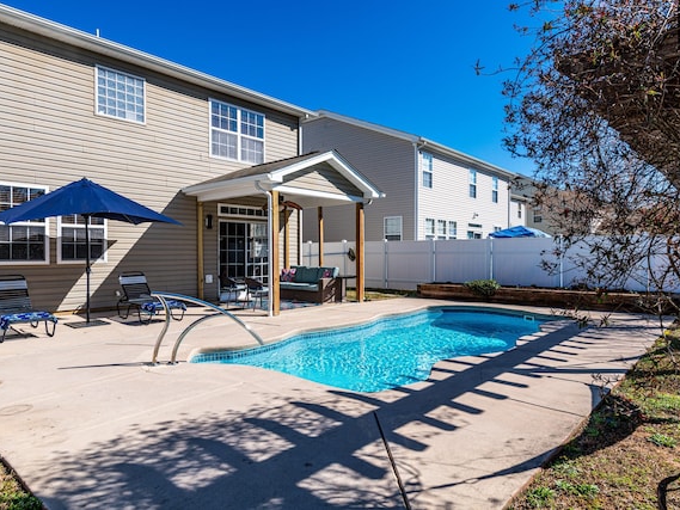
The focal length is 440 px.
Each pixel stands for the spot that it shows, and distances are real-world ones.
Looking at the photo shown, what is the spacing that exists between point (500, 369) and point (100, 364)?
509 centimetres

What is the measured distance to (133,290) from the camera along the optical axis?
31.9 feet

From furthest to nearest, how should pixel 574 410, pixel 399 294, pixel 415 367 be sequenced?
pixel 399 294 > pixel 415 367 > pixel 574 410

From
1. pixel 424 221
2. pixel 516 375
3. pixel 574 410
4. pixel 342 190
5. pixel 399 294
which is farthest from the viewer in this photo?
pixel 424 221

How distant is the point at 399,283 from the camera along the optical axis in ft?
53.2

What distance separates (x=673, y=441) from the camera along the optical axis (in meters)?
3.41

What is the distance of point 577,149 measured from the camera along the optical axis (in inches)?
106

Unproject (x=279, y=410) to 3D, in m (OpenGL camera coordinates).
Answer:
(-0.57, -1.45, -4.08)

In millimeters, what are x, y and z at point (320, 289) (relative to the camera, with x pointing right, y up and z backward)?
(-529, -954, -12046)

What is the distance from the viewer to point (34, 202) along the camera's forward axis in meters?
7.64

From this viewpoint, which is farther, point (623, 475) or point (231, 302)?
point (231, 302)

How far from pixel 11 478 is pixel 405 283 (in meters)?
13.9

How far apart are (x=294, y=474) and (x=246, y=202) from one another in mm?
10601

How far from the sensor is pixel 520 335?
9420 mm

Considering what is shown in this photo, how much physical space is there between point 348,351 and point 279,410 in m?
3.91

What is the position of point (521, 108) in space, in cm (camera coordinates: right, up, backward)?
(118, 96, -284)

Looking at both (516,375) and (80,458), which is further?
(516,375)

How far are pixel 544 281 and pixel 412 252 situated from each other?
14.6 feet

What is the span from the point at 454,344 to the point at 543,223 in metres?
25.0

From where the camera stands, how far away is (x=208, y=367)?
563 cm

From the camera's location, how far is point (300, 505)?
2.54m

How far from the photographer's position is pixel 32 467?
9.75 feet

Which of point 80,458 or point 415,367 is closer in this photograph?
point 80,458
